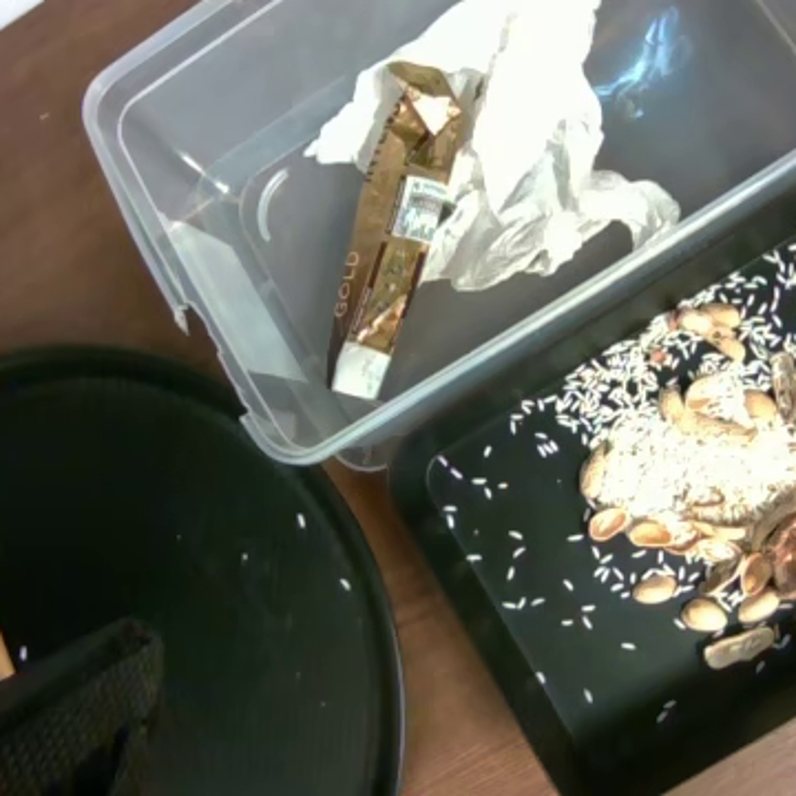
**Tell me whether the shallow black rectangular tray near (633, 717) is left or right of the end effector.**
right

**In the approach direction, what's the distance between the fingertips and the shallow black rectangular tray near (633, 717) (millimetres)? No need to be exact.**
173mm

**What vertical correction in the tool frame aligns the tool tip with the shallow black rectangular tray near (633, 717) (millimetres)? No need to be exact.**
206mm down

